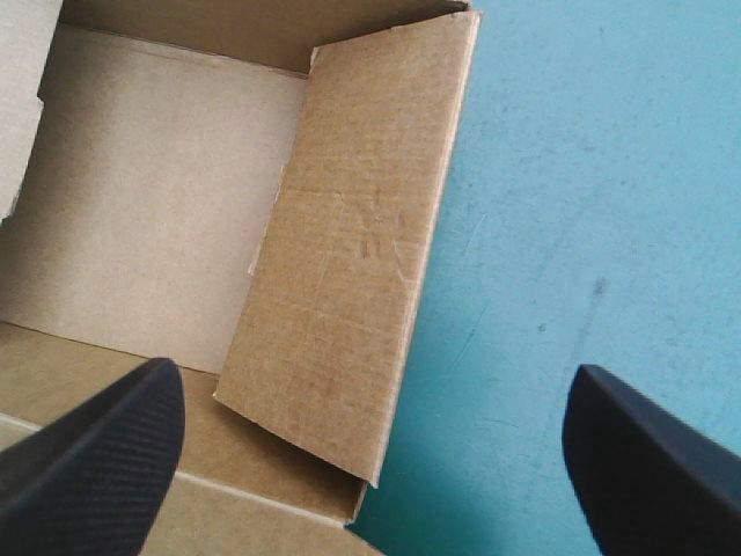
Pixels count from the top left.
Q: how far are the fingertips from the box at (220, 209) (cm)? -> Roughly 23 cm
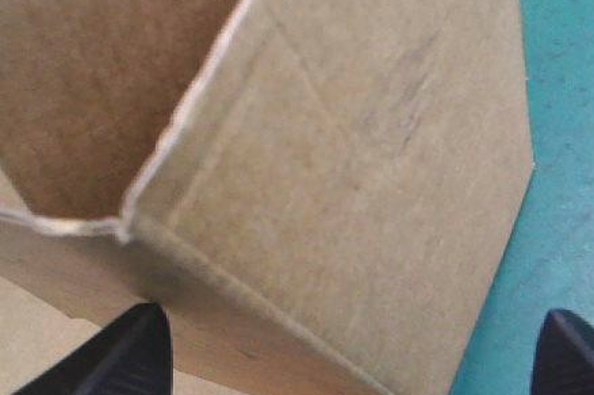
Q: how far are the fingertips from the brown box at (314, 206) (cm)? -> Roughly 3 cm
